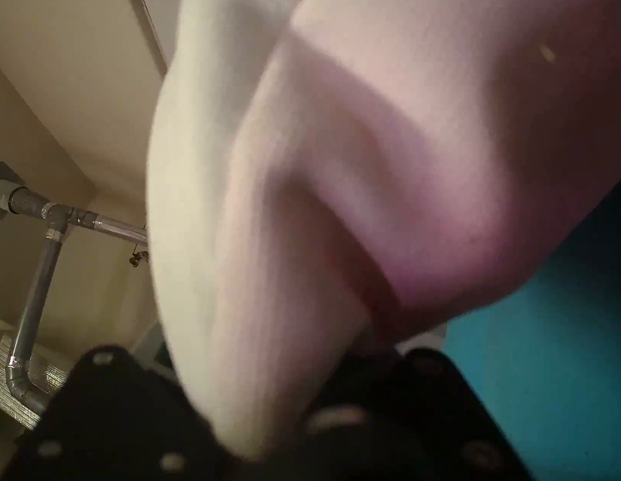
- How much distance separates the camera from the point at (x=58, y=292) in cm?
- 230 cm
- What's the straight distance from the point at (x=58, y=292) over to the point at (x=3, y=366) in cm?
- 78 cm
- Can you tell how far the point at (x=107, y=175) is from the camera in cm?
- 236 cm
- Please estimate how far the point at (x=4, y=230) lies from the point at (x=107, y=175). In cm, please.
- 74 cm
- Tell me the distance from the camera to the point at (x=4, y=230). In cm, please.
- 195 cm
